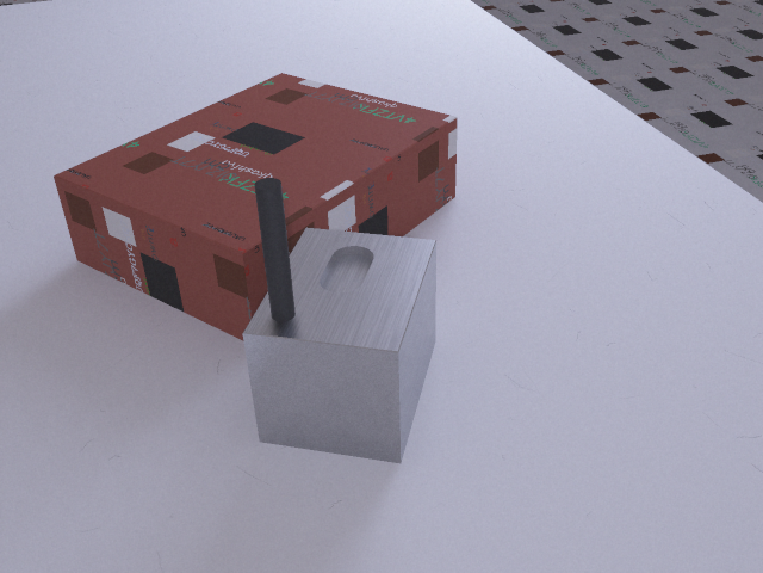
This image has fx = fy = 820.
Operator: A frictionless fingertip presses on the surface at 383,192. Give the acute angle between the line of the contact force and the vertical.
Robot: approximately 90°
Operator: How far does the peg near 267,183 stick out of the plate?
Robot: approximately 69 mm
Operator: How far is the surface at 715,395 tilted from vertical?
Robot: approximately 90°
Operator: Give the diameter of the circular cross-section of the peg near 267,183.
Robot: approximately 11 mm
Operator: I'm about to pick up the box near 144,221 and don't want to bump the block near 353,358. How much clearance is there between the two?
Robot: approximately 16 mm
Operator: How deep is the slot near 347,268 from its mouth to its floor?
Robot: approximately 6 mm
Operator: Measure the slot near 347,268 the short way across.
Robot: approximately 22 mm
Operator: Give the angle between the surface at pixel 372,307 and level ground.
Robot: approximately 0°
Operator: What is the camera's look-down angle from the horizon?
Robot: approximately 35°
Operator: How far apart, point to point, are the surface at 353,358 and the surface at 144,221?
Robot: approximately 185 mm
